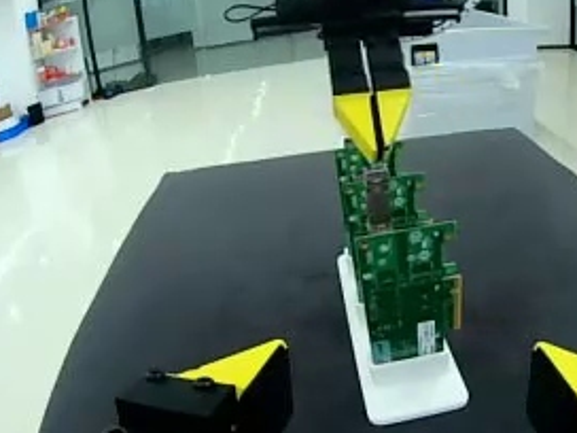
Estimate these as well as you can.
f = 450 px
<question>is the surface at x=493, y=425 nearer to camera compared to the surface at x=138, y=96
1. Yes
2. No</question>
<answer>1</answer>
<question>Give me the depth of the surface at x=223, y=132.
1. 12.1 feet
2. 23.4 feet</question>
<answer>1</answer>
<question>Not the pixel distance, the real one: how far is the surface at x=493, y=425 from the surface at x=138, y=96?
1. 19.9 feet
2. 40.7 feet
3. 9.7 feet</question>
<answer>1</answer>
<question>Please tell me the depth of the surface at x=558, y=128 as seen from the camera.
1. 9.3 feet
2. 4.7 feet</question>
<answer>1</answer>
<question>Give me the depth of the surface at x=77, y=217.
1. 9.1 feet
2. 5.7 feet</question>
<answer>1</answer>
